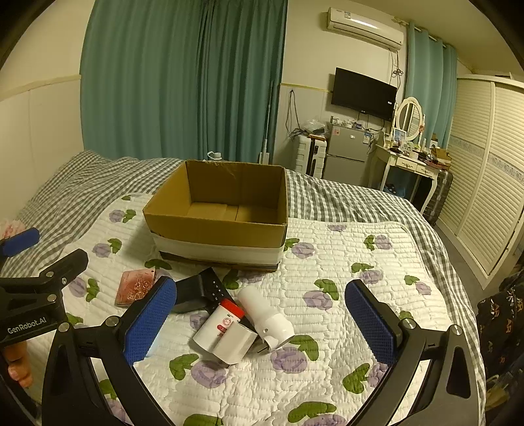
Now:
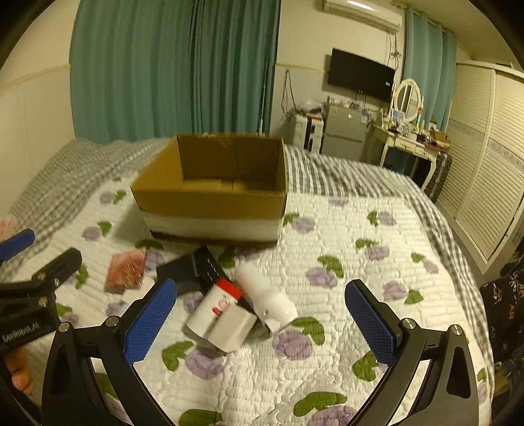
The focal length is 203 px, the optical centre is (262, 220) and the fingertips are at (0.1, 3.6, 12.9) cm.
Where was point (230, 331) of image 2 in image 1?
[233, 346]
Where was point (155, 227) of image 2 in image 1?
[164, 249]
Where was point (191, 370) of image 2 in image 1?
[196, 379]
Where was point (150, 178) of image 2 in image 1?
[160, 202]
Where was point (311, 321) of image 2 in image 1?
[306, 339]
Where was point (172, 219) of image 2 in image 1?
[180, 243]
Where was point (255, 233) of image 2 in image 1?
[258, 259]
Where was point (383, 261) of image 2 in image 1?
[377, 284]
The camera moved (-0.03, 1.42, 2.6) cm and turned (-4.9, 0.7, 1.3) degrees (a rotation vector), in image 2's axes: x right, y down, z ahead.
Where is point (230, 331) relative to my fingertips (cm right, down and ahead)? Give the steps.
In image 1: (233, 346)
Lens distortion: too large to triangulate
Depth ≈ 18.3 cm
Right of the camera ≈ -3.2 cm
Down from the camera ≈ 11.4 cm
From the fingertips = (right, down, depth) − fingertips = (-3.2, 11.4, 18.3) − (0.1, 3.6, 12.9) = (-3.3, 7.8, 5.4) cm
Between the fingers? no
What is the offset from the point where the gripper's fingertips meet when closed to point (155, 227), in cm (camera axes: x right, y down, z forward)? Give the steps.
In image 1: (164, 249)
Lens distortion: too large to triangulate
Depth ≈ 28.8 cm
Right of the camera ≈ -16.8 cm
Down from the camera ≈ 1.2 cm
From the fingertips = (right, down, depth) − fingertips = (-16.8, 1.2, 28.8) − (0.1, 3.6, 12.9) = (-16.9, -2.4, 15.9) cm
Between the fingers? no
